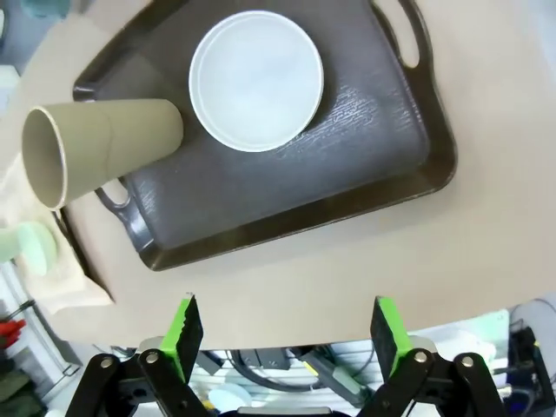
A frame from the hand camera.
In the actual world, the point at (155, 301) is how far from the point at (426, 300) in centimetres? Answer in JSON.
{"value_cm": 39.2}
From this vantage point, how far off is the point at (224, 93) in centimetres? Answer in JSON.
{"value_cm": 27.0}
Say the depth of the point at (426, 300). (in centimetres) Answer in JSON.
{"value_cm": 30.5}
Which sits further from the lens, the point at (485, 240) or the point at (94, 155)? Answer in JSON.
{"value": "point at (485, 240)"}
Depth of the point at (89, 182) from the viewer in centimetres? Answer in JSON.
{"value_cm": 21.9}
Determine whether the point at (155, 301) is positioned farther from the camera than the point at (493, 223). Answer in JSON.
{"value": true}
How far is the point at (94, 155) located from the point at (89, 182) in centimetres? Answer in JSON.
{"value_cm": 2.3}
